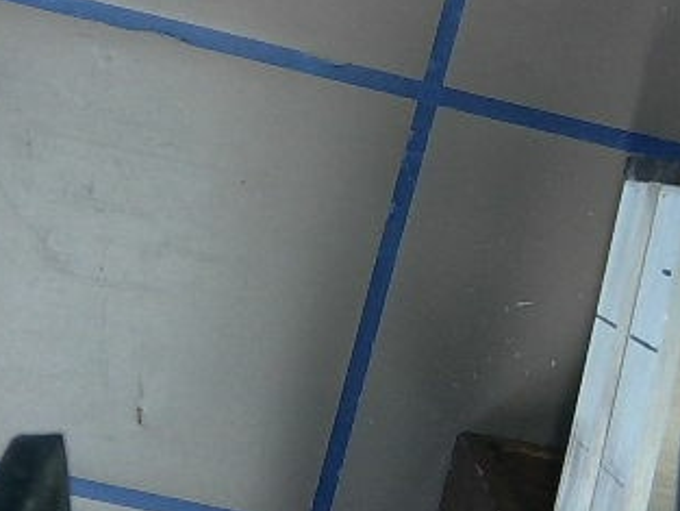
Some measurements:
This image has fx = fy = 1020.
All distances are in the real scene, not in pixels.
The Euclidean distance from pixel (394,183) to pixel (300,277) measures 66mm.
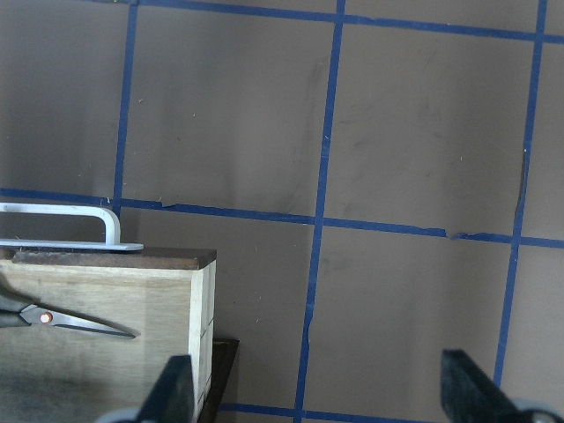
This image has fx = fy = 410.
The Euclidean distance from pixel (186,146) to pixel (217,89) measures 77mm.
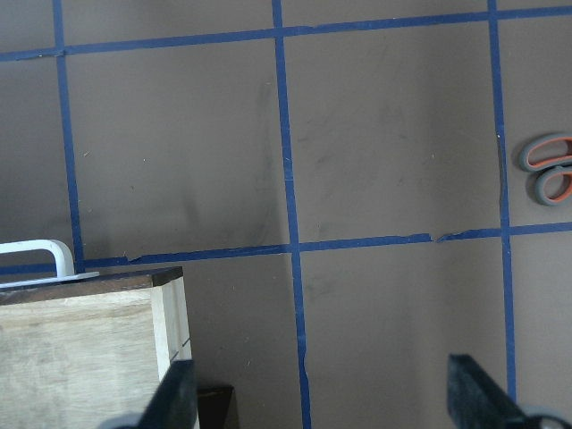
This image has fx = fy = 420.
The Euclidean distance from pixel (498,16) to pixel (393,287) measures 321mm.
